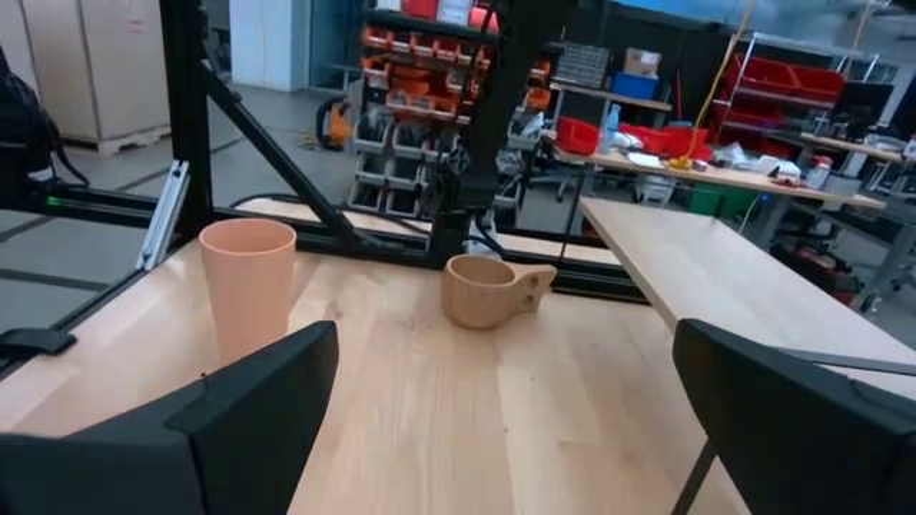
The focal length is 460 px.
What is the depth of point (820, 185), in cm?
237.7
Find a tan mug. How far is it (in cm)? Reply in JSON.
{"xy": [494, 291], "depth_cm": 52.8}
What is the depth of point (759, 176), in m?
2.48
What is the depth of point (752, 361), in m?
0.08
